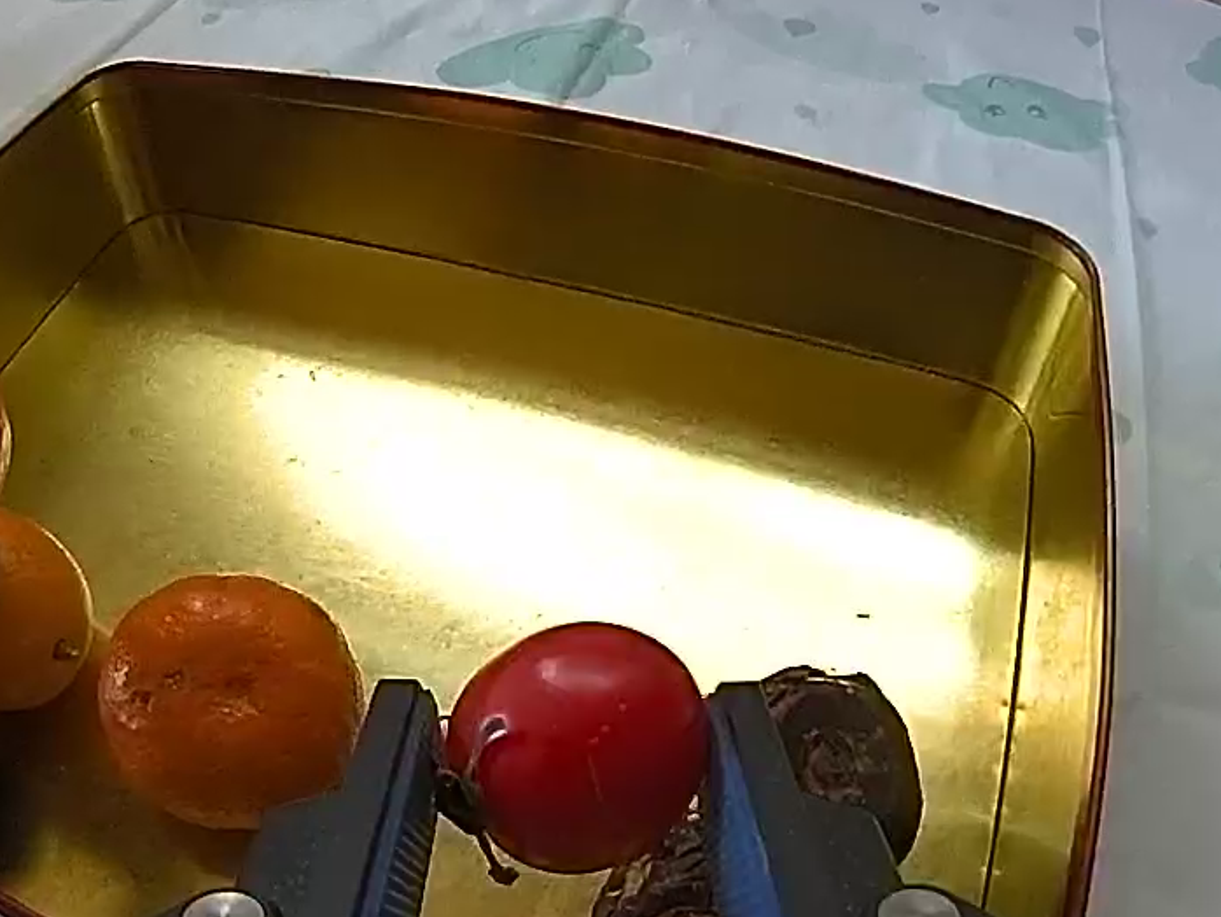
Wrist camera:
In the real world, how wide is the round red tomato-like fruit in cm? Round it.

roughly 3 centimetres

